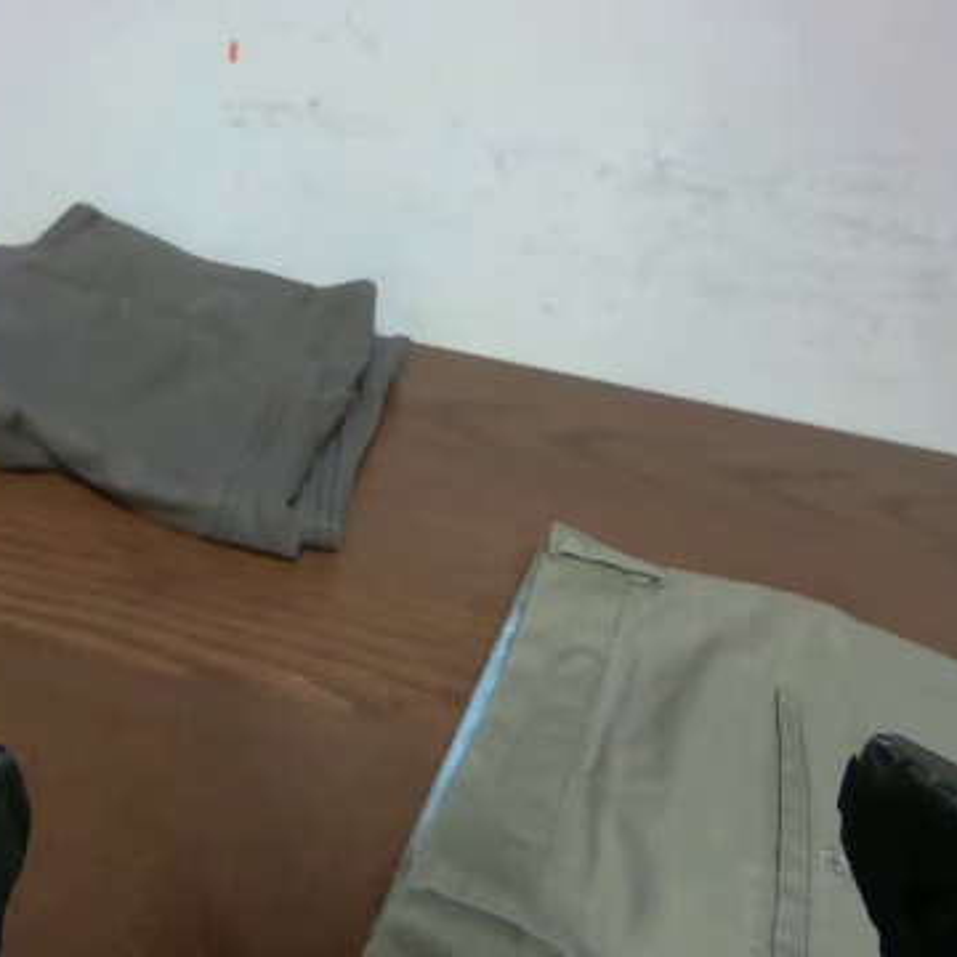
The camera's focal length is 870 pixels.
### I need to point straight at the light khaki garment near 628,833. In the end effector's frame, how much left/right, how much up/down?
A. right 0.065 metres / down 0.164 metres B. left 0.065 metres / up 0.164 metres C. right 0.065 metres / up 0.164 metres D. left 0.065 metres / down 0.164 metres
A.

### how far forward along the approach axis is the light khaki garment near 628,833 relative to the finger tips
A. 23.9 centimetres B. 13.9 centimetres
B.

